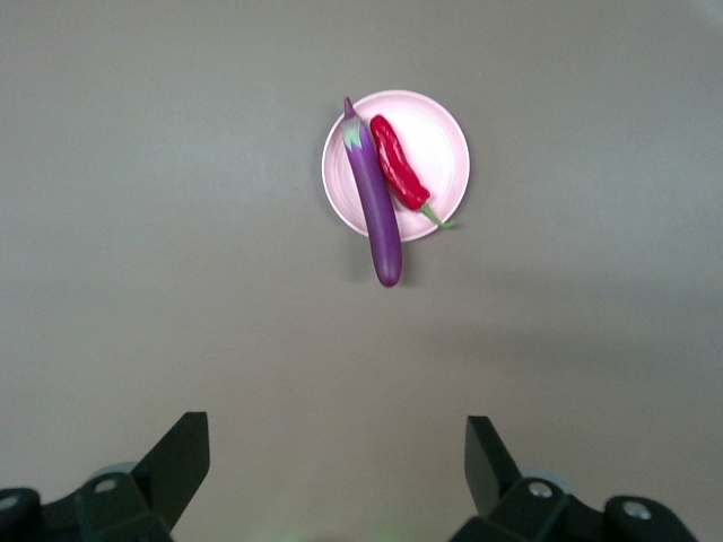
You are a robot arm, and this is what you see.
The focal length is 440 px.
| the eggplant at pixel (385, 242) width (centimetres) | 3.7 |
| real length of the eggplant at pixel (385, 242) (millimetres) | 243 |
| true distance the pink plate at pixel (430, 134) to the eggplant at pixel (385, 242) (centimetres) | 16.5 |
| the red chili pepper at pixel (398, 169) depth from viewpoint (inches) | 22.8 |
